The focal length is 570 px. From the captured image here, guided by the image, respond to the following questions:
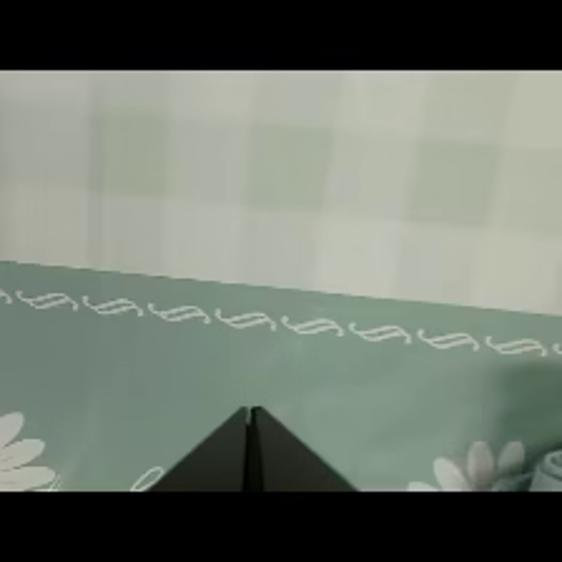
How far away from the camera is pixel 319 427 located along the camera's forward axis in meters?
0.333

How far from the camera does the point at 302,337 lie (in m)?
0.319

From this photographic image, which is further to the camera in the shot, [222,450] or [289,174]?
[289,174]

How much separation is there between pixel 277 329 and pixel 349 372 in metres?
0.048

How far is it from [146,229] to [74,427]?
126 mm

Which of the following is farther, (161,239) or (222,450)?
(161,239)

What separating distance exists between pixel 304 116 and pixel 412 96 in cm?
5.3

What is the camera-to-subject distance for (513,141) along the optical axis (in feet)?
0.936

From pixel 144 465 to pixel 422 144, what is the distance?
23.7 cm

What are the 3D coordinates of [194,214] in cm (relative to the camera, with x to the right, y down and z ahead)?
(-2.6, -5.2, 30.3)

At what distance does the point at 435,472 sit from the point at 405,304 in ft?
0.334

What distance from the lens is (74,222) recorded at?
307 mm

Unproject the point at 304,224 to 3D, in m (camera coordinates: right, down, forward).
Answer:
(0.032, -0.046, 0.302)

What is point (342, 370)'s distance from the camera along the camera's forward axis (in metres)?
0.323

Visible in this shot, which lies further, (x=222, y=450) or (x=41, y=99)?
(x=41, y=99)

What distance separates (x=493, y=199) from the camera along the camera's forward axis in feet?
0.961

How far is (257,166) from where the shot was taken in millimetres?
295

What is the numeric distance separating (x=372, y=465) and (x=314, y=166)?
0.174 meters

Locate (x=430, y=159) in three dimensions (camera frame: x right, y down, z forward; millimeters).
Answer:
(94, -77, 289)

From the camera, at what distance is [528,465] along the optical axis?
0.331 meters

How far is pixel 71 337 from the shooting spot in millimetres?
325
